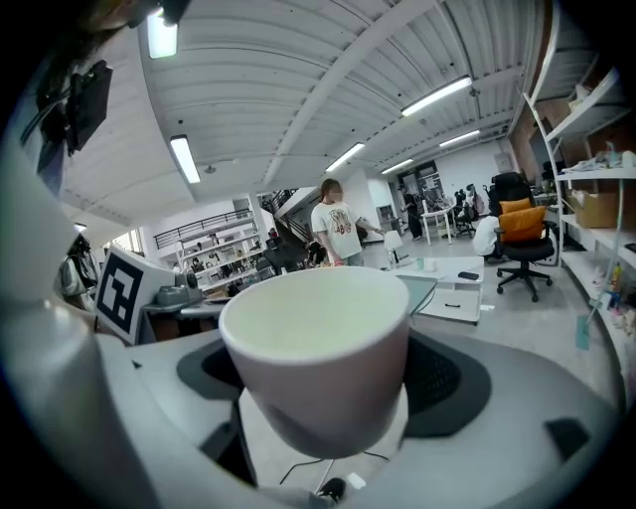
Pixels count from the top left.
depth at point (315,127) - 7.8 feet
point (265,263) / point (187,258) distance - 6.3 feet
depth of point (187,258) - 9.1 feet
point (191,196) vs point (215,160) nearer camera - point (215,160)
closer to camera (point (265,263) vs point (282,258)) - point (282,258)
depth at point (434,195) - 11.7 feet
